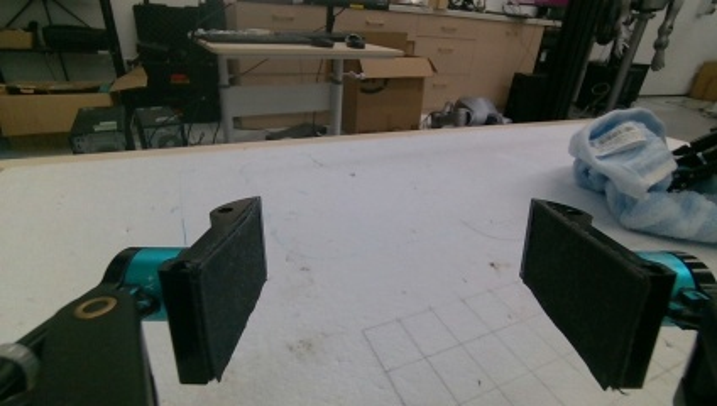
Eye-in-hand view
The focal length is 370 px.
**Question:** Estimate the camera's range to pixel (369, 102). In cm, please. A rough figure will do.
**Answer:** 234 cm

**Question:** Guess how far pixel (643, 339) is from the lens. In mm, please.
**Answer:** 62 mm

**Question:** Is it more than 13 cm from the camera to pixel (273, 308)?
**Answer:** Yep

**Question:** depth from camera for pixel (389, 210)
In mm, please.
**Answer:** 281 mm

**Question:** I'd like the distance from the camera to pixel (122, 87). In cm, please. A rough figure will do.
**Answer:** 214 cm

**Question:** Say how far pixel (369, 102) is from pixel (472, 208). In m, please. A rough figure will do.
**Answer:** 2.14 m

